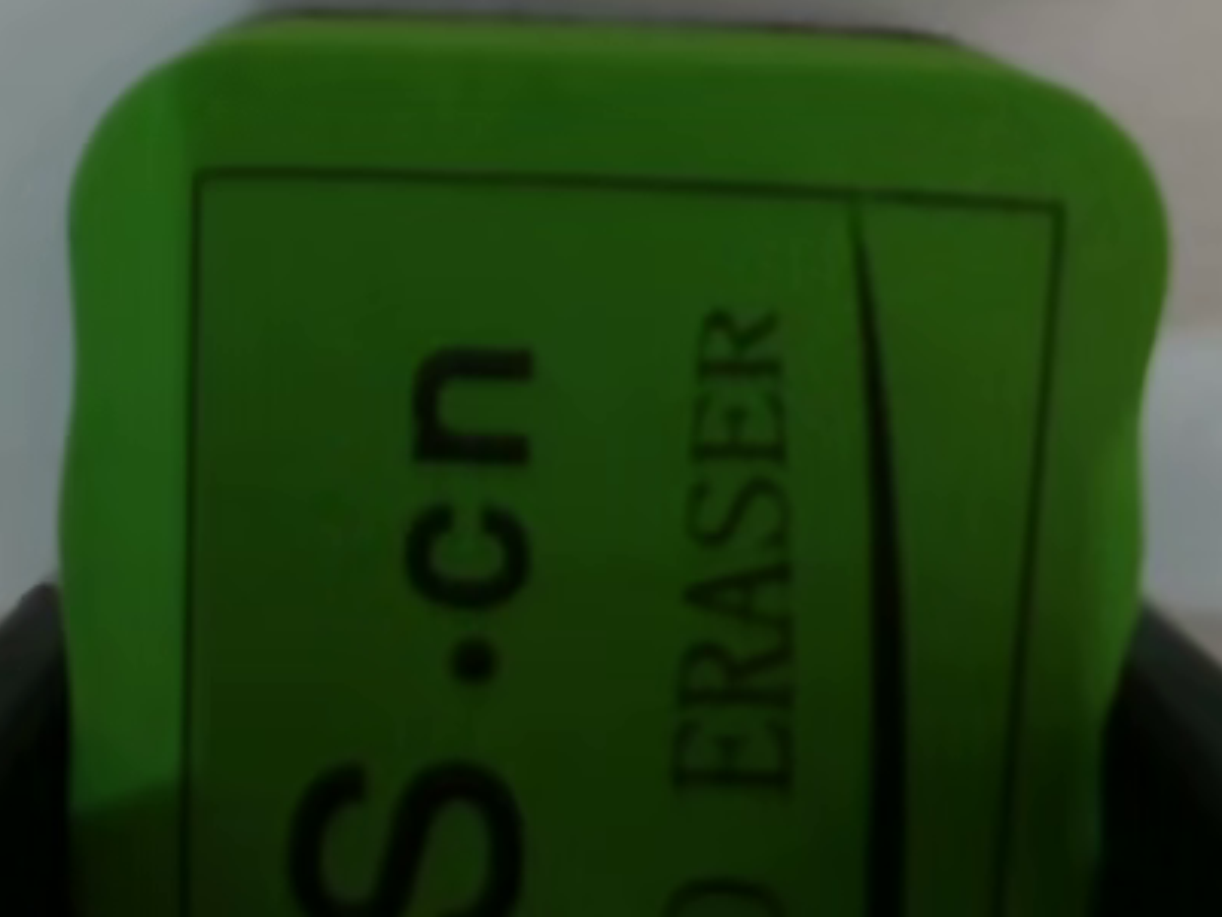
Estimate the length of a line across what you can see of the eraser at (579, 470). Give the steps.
Real size ≈ 5.1 cm
Endpoints: (68, 470), (1141, 470)
Apparent size = 1141 − 68 = 1073 px
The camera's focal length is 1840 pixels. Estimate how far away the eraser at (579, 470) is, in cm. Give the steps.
Distance from the camera = focal length × real size / apparent size = 1840 × 5.1 / 1073 = 8.7 cm
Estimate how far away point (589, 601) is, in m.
0.088
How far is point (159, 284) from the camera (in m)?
0.086
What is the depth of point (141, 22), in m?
0.108
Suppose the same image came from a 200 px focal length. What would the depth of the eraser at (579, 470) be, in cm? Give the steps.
Distance from the camera = focal length × real size / apparent size = 200 × 5.1 / 1073 = 1.0 cm
